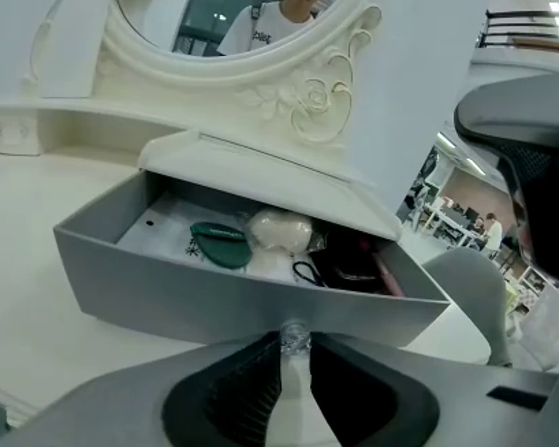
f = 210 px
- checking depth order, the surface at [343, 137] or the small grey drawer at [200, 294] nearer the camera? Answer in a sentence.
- Of the small grey drawer at [200, 294] and the surface at [343, 137], the one nearer the lens is the small grey drawer at [200, 294].
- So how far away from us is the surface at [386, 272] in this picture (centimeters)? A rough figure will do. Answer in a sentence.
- From the lens, the surface at [386, 272] is about 17cm away.
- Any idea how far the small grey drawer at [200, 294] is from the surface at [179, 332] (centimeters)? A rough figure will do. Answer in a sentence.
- The vector from the small grey drawer at [200, 294] to the surface at [179, 332] has a length of 4cm.
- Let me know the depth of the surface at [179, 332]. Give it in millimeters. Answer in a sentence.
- The camera sees the surface at [179, 332] at a depth of 113mm.
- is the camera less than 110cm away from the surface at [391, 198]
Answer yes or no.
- yes
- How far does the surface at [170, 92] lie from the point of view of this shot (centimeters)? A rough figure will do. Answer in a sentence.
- From the lens, the surface at [170, 92] is about 30cm away.
